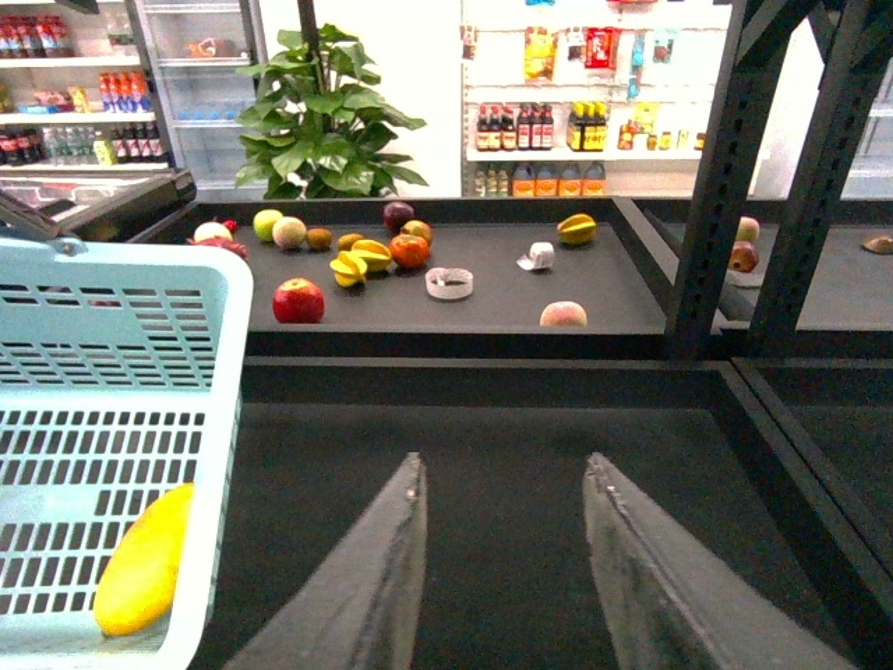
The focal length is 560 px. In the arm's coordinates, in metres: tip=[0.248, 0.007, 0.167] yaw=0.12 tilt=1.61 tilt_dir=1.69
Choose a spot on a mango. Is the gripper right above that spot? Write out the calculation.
Mango: at (138, 566)
Going straight down, the gripper lands: below the picture
Error right in the picture ≈ -0.248 m
Error up in the picture ≈ 0.208 m
Picture right, in the arm's axes = (cos(yaw), sin(yaw)) = (cos(0.12), sin(0.12)) = (0.993, 0.120)
Picture up, in the arm's axes = (-sin(yaw), cos(yaw)) = (-0.120, 0.993)
Move = error right × picture right + error up × picture up = -0.248 × (0.993, 0.120) + 0.208 × (-0.120, 0.993) = (-0.271, 0.177) m
Goal = tip + move = (0.248, 0.007) + (-0.271, 0.177) = (-0.023, 0.184) m
Length of the move = √((-0.271)² + 0.177²) = 0.324 m
Lined up (within 0.02 m)? 0.324 ≥ 0.02, so no
